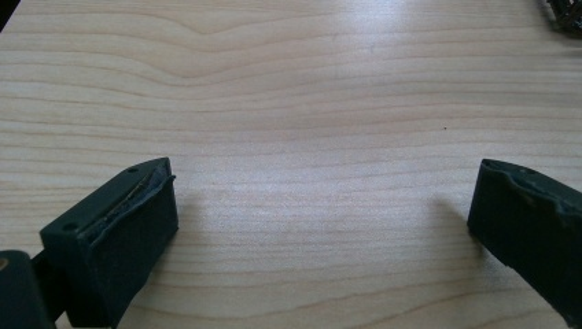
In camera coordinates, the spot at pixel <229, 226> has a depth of 9.7 cm.
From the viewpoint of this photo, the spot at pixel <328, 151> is 10.8 cm away.
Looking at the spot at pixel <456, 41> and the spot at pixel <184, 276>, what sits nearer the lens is the spot at pixel <184, 276>.
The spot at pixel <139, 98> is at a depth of 11.7 cm.
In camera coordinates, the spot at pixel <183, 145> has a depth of 10.9 cm.
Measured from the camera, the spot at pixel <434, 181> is 10.3 cm away.
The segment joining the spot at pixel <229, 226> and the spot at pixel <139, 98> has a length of 6.5 cm.
